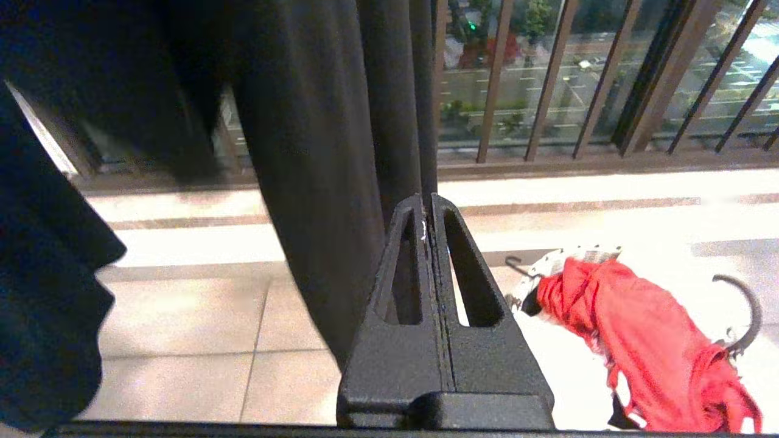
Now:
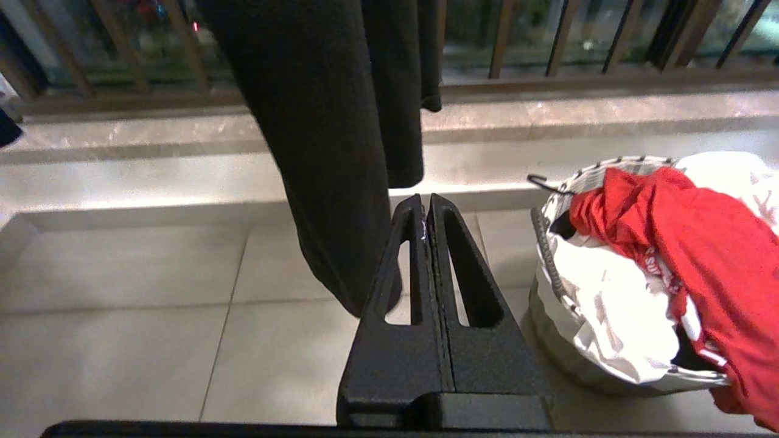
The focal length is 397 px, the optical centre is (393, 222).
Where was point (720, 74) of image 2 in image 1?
[672, 158]
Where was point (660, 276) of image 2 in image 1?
[601, 354]
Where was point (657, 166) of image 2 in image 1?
[609, 255]
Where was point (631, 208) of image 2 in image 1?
[582, 295]
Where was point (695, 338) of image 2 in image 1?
[625, 404]
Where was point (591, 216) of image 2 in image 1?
[552, 300]
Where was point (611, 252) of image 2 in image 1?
[567, 330]
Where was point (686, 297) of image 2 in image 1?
[619, 372]
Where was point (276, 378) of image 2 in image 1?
[295, 420]
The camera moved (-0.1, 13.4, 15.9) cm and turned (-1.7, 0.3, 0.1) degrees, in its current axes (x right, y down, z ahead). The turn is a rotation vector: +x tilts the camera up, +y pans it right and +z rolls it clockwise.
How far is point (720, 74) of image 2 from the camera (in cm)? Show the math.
Same point in image 1: (672, 158)
Lens distortion: small
With the camera's turn undone = (672, 158) rotated by (1.7, -0.3, -0.1) degrees = (670, 146)
Shift in y = 146 - 74 = 72 px
Pixels from centre = 146 - 222 = -76 px
Depth = (focal length * move down - pixels from centre * move ahead) / shift = (397 * 13.4 - (-76) * 15.9) / 72 = (5319.8 - (-1208.4)) / 72 = 6528.2 / 72 = 90.7 cm
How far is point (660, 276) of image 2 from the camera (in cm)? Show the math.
Same point in image 1: (601, 354)
Lens distortion: small
With the camera's turn undone = (601, 354) rotated by (1.7, -0.3, -0.1) degrees = (597, 340)
Shift in y = 340 - 276 = 64 px
Pixels from centre = 340 - 222 = 118 px
Depth = (focal length * move down - pixels from centre * move ahead) / shift = (397 * 13.4 - 118 * 15.9) / 64 = (5319.8 - 1876.2) / 64 = 3443.6 / 64 = 53.8 cm
